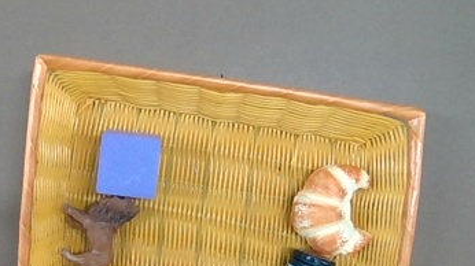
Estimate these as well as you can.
the purple cube width across (inches): 2.3
the yellow basket seen at (245, 141)–the purple cube seen at (128, 169) distance (inches): 5.5
